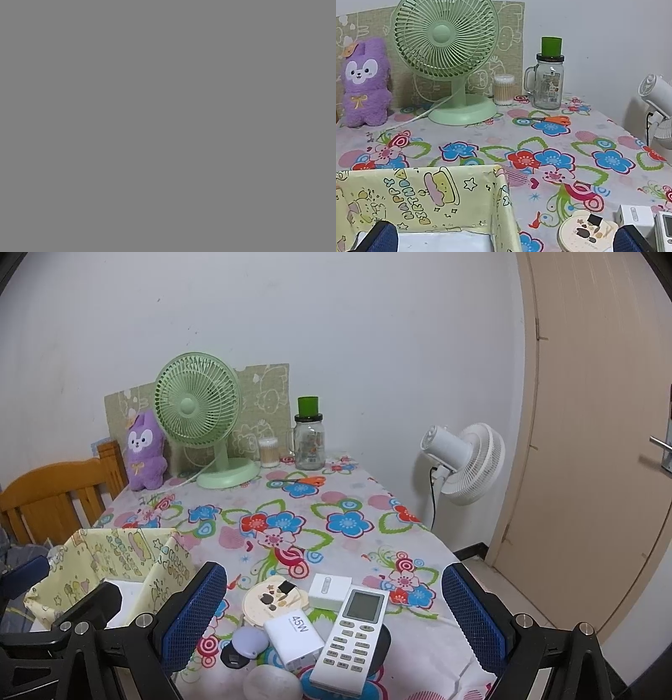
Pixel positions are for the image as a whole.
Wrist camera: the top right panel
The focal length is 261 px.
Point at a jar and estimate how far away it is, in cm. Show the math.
Location: (548, 79)
Edge pixels: (541, 108), (545, 55)
Size in pixels = sqrt((545 - 541)**2 + (108 - 55)**2) = 53 px
Real size ~ 13.7 cm
Distance = focal length * real size / size in pixels = 261 * 13.7 / 53 = 67.5 cm
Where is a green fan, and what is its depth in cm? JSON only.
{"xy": [446, 52], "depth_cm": 46.6}
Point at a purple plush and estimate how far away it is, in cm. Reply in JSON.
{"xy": [364, 84], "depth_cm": 54.2}
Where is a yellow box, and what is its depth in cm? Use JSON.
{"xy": [425, 196], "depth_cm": 26.6}
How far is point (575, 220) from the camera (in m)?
0.313
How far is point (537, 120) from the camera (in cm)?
60.8
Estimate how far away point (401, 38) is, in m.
0.461
